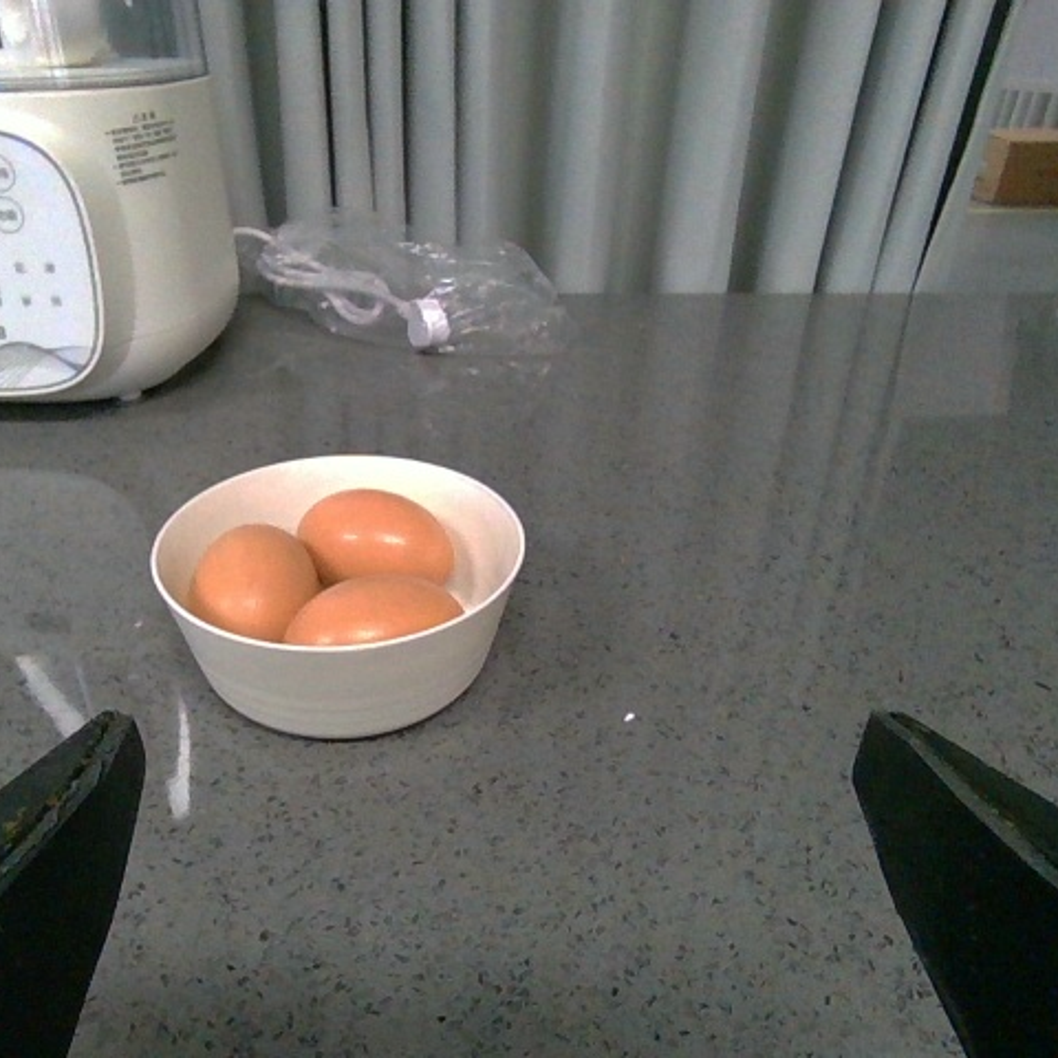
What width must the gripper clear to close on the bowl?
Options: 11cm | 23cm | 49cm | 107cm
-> 11cm
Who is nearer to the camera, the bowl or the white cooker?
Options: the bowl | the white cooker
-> the bowl
